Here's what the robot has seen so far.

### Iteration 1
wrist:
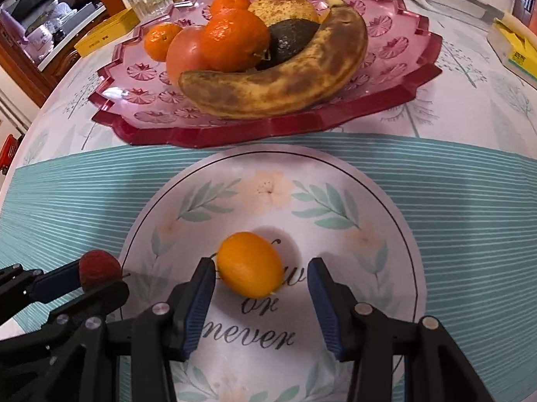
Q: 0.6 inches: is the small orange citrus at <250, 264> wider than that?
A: yep

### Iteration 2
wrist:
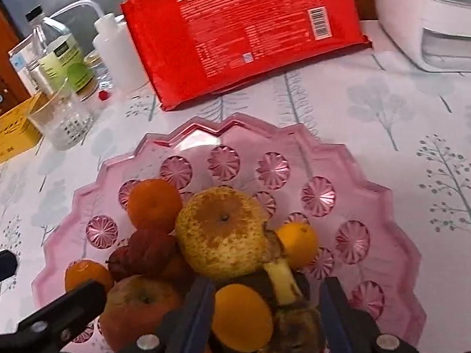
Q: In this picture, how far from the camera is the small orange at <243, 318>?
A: 5.9 inches
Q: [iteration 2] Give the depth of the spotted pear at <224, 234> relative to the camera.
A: 7.5 inches
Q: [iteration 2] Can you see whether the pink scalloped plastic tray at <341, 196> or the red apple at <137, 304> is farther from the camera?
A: the pink scalloped plastic tray
